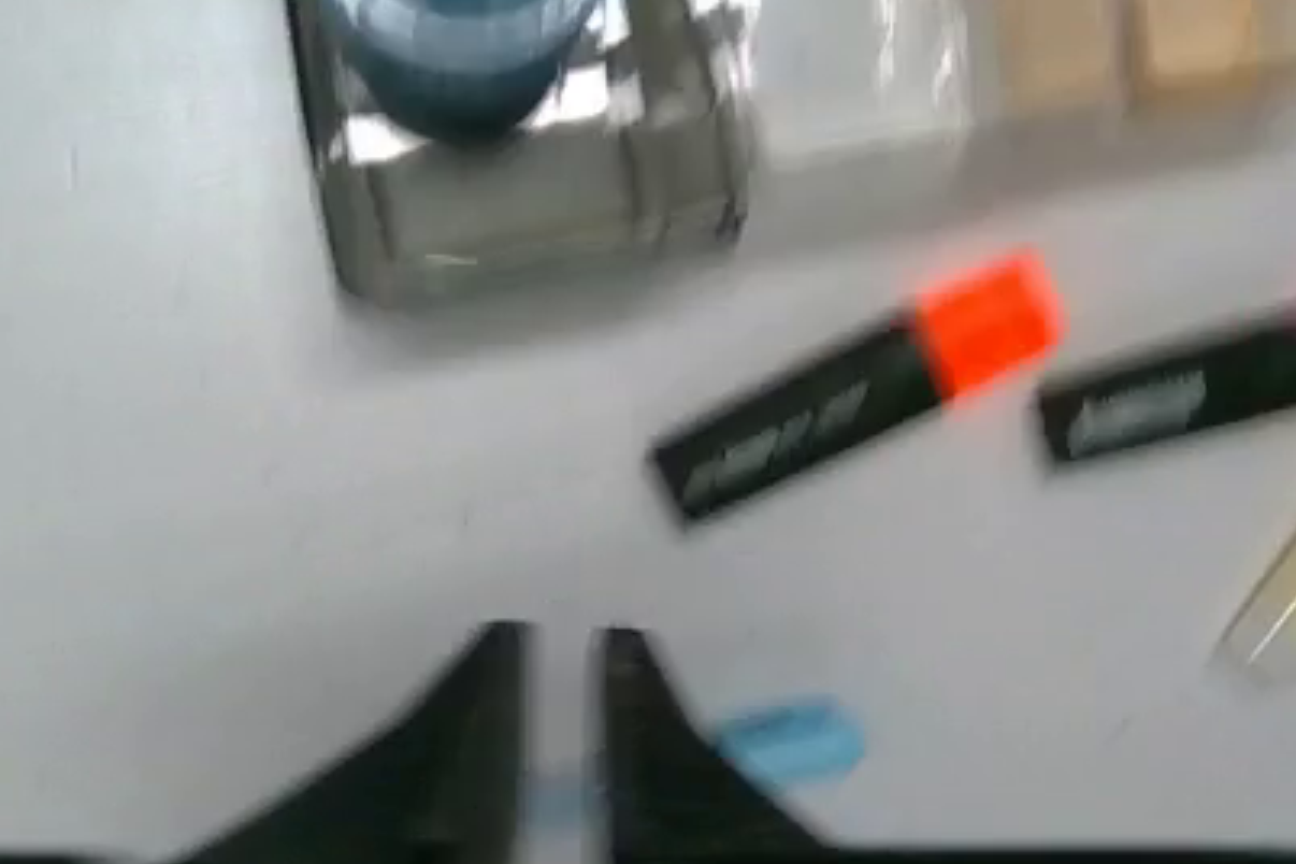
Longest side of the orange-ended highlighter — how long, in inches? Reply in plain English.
I make the orange-ended highlighter about 4.2 in.
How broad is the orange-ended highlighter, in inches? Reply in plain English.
Somewhere near 0.9 in.
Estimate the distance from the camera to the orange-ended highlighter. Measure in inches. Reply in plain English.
It's 12.0 in away.
